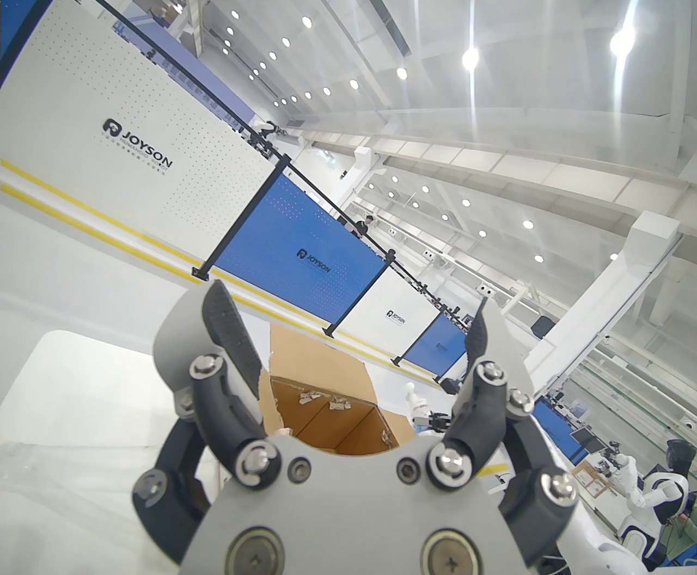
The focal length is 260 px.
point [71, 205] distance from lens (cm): 153
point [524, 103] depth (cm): 684
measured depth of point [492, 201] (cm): 873
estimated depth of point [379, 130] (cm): 1100
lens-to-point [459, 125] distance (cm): 881
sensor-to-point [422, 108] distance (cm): 946
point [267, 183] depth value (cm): 201
